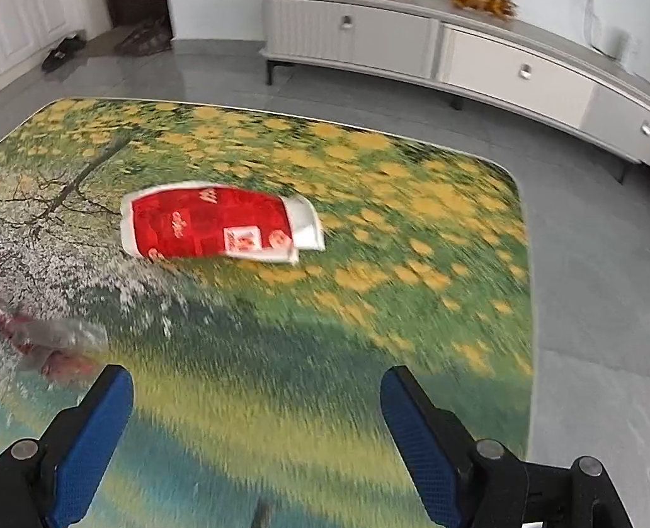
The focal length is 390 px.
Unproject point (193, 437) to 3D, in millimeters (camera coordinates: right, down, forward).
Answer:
(-64, 88, 174)

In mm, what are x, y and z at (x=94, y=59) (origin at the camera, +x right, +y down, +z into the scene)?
(-1283, -1220, 1731)

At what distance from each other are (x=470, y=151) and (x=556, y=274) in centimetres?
51.7

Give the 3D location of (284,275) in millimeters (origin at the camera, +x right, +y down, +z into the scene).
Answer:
(-26, 7, 245)

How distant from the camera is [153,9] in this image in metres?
2.020

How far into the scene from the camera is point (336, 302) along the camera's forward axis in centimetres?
23.5

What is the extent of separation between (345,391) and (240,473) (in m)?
0.069

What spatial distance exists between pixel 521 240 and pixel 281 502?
9.92 inches

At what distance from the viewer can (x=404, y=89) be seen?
1.447m

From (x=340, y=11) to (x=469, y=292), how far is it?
1223mm

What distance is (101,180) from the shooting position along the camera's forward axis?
30.1 cm

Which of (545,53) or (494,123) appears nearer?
(545,53)

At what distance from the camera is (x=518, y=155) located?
1.234 m

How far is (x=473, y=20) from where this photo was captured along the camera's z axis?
40.16 inches

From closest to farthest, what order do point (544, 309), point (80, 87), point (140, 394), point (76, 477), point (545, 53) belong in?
point (76, 477) → point (140, 394) → point (544, 309) → point (545, 53) → point (80, 87)

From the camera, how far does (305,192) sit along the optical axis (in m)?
0.299

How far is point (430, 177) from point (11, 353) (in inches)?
13.80

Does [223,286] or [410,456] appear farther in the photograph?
[223,286]

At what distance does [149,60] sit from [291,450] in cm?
202.1

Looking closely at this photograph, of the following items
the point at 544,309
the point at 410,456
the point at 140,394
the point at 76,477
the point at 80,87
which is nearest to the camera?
the point at 76,477

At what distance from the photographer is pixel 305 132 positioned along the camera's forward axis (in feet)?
1.177

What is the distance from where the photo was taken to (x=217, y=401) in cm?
18.8

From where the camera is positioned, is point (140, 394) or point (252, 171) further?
point (252, 171)
